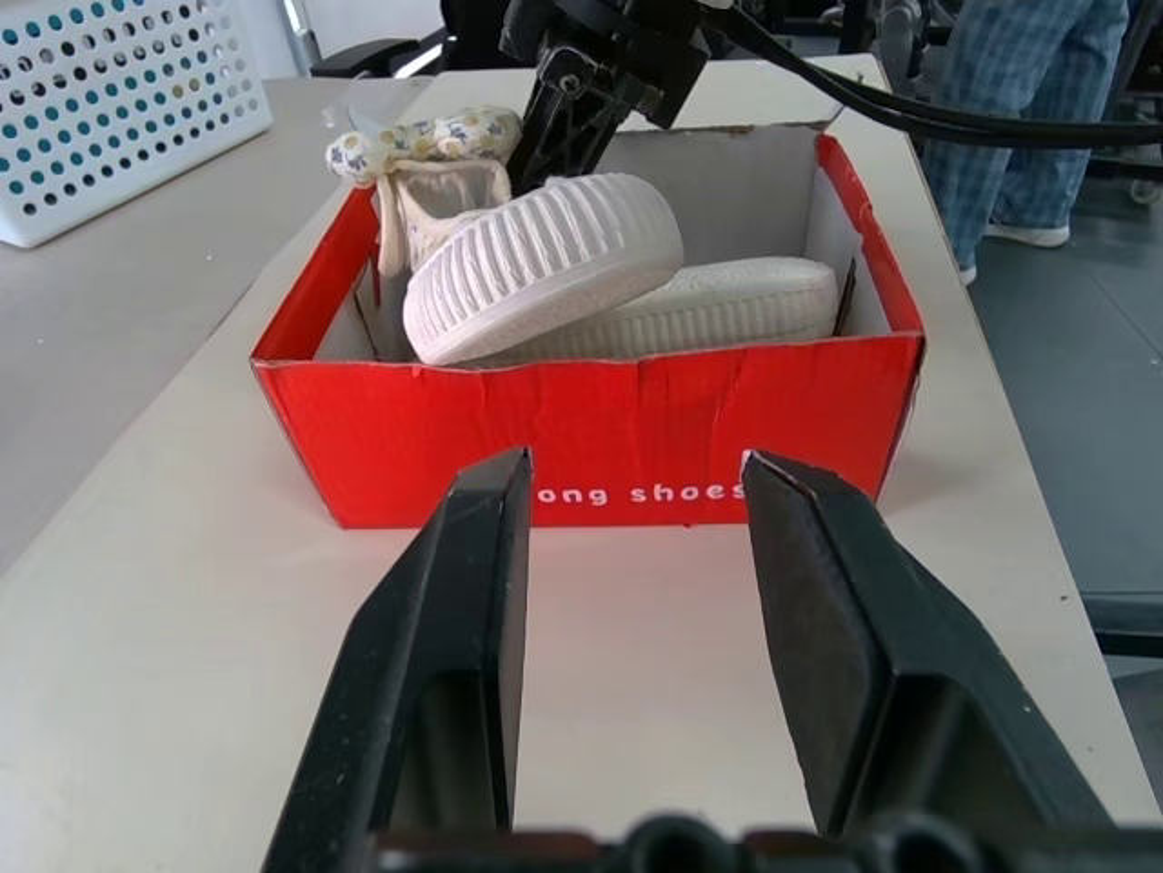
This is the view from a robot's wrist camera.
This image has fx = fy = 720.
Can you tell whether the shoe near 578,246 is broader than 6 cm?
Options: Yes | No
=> No
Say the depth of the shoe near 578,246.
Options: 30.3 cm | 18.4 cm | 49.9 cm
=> 18.4 cm
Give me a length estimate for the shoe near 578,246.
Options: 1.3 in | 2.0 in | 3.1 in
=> 3.1 in
